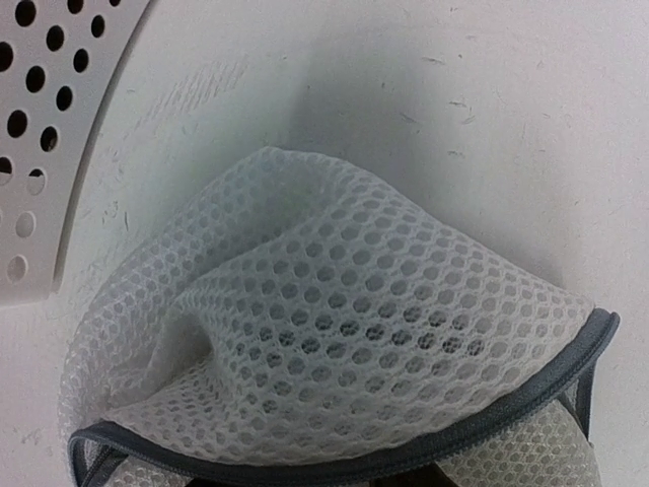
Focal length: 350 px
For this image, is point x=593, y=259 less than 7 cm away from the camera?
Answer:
no
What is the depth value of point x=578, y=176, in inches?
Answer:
Approximately 3.9 in.
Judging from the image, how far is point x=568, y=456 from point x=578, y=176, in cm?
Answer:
Approximately 9.3 cm.
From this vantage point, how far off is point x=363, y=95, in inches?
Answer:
4.2 in from the camera.
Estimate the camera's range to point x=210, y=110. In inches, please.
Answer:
4.3 in.
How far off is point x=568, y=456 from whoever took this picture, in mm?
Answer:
Around 67 mm.
